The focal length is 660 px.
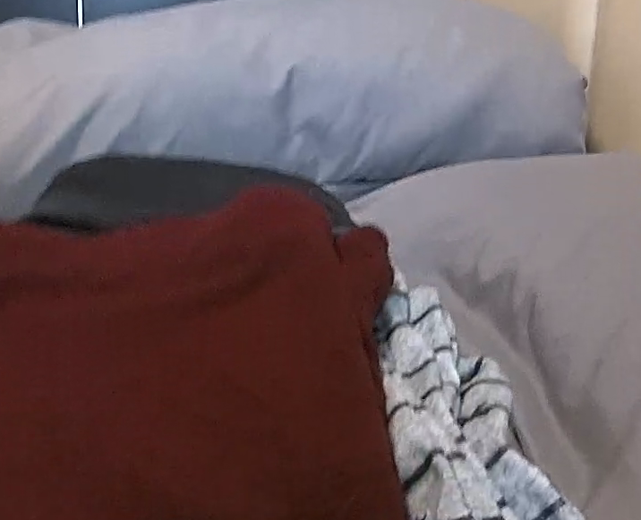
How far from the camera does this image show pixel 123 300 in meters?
0.232

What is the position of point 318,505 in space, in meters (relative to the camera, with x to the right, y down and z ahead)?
(0.000, 0.054, 0.142)

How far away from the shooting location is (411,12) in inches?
30.10

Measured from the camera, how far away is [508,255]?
45.3 centimetres

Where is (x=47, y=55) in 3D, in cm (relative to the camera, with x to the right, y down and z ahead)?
(-31.0, -25.2, 72.0)

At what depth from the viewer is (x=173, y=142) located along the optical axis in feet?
2.156

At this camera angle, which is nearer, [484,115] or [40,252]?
[40,252]

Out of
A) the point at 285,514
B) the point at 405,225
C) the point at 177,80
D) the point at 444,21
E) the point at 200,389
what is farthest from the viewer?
the point at 444,21

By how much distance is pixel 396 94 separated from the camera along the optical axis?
2.240 feet

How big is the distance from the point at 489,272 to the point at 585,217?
85mm

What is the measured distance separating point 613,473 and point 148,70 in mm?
580

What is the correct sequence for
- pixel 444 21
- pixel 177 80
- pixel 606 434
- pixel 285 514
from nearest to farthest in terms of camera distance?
pixel 285 514, pixel 606 434, pixel 177 80, pixel 444 21

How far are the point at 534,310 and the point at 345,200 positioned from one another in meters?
0.327

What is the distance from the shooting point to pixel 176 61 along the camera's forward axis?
0.675m

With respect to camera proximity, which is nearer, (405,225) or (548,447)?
(548,447)

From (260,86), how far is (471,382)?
497 millimetres

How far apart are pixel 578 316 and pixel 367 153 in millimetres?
359

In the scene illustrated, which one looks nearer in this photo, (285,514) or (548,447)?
(285,514)

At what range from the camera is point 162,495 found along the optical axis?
143 millimetres

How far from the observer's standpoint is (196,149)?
26.10 inches

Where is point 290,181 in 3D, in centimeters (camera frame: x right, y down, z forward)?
(-2.2, -5.9, 50.2)

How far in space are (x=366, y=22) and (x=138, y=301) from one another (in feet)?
1.939

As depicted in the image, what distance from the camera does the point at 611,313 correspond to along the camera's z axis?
0.359 metres
